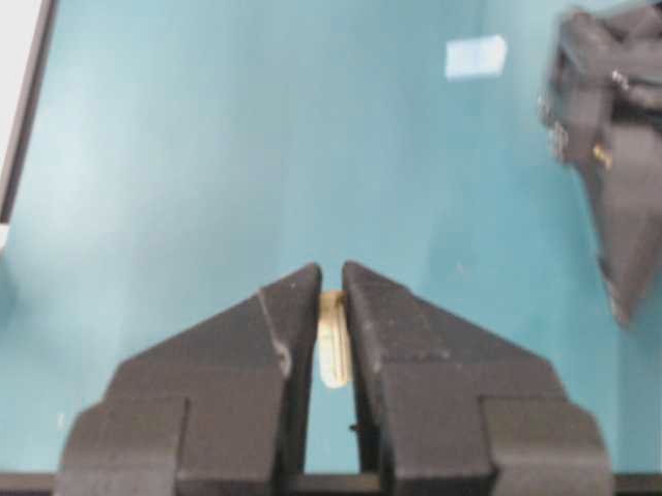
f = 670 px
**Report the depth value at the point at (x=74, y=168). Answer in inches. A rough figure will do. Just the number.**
12

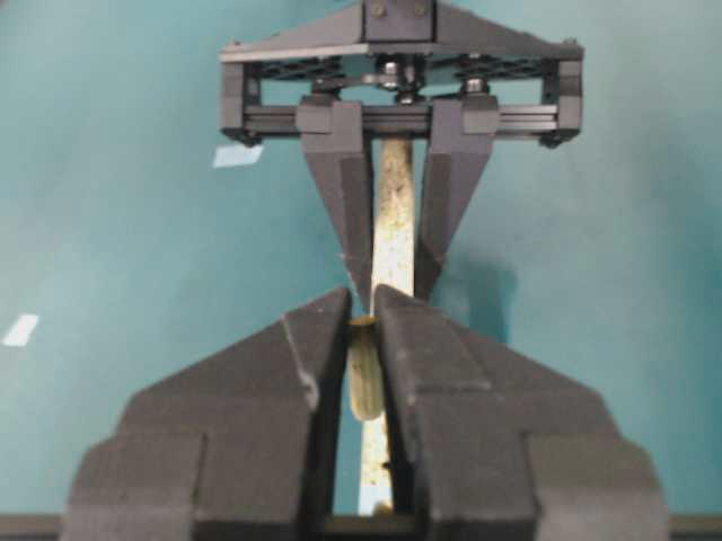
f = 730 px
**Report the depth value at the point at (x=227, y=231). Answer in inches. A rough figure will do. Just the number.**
15

